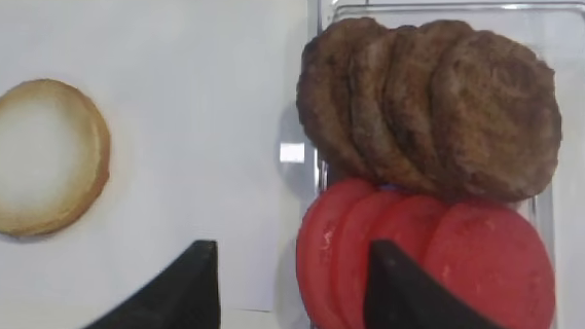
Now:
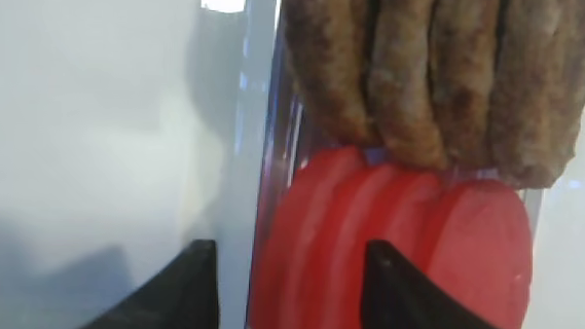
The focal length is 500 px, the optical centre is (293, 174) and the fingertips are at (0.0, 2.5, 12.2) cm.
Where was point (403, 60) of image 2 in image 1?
[367, 120]
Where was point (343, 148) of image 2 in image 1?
[353, 180]
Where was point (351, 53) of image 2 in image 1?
[336, 122]
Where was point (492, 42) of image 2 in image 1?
[422, 103]
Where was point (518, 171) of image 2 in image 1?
[469, 178]
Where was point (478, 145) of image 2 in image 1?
[439, 167]
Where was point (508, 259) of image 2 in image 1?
[522, 263]
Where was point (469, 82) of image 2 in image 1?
[409, 126]
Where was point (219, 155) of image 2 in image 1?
[297, 207]
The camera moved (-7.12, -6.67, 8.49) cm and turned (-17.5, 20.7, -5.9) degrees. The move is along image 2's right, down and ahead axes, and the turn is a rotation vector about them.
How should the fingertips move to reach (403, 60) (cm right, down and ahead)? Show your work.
In image 1: (367, 120)
Lens distortion: small
Corrected for the turn = (367, 120) rotated by (17.5, -20.7, 5.9) degrees = (196, -49)
Parallax in x = 196 - 403 = -207 px
Pixels from centre = 196 - 293 = -97 px
Depth = (focal length · move right - pixels from centre · move ahead) / parallax = (500 · (-7.12) - (-97) · 8.49) / (-207) = (-3560 - (-823.53)) / (-207) = -2736.47 / (-207) = 13.2 cm
Right of the camera = (x - centre x) · depth / focal length = (403 - 293) · 13.2 / 500 = 2.9 cm
Down from the camera = (y - centre y) · depth / focal length = (60 - 174) · 13.2 / 500 = -3.0 cm
Offset = (right, down, depth) - fingertips = (2.9, -3.0, 13.2) - (0.0, 2.5, 12.2) = (2.9, -5.5, 1.0) cm
If I closed now, would that point be between the fingertips? no
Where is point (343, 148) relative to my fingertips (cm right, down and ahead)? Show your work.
In image 1: (353, 180)
Lens distortion: small
Corrected for the turn = (353, 180) rotated by (17.5, -20.7, 5.9) degrees = (175, 17)
Parallax in x = 175 - 343 = -168 px
Pixels from centre = 175 - 293 = -118 px
Depth = (focal length · move right - pixels from centre · move ahead) / parallax = (500 · (-7.12) - (-118) · 8.49) / (-168) = (-3560 - (-1001.82)) / (-168) = -2558.18 / (-168) = 15.2 cm
Right of the camera = (x - centre x) · depth / focal length = (343 - 293) · 15.2 / 500 = 1.5 cm
Down from the camera = (y - centre y) · depth / focal length = (148 - 174) · 15.2 / 500 = -0.8 cm
Offset = (right, down, depth) - fingertips = (1.5, -0.8, 15.2) - (0.0, 2.5, 12.2) = (1.5, -3.3, 3.0) cm
If I closed now, would that point be between the fingertips? no
